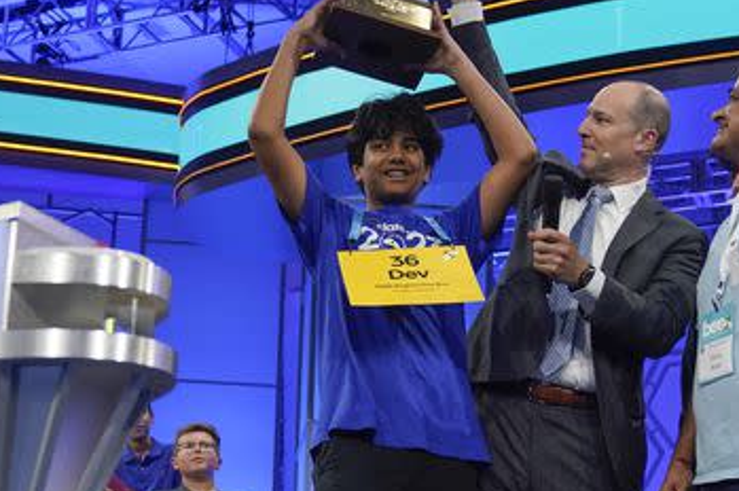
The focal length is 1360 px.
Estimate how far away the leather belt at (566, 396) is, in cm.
249.0
